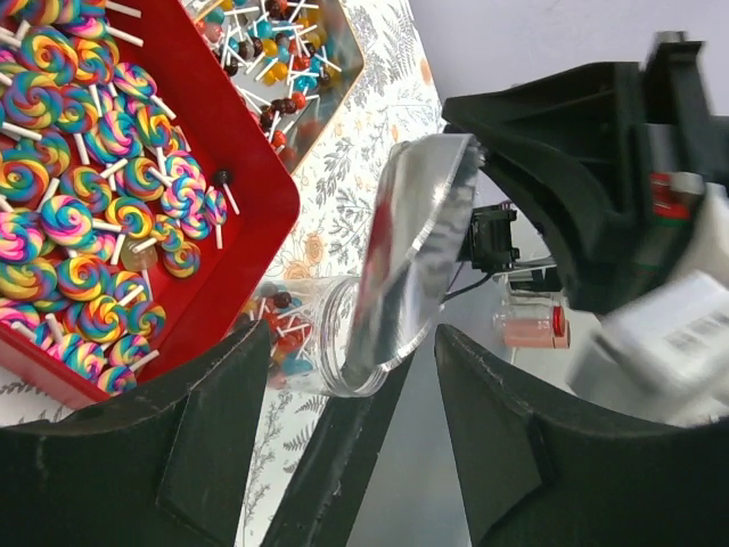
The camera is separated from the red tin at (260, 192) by 0.327m.
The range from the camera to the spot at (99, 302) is 0.238m.
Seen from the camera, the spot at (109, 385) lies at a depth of 0.238m.
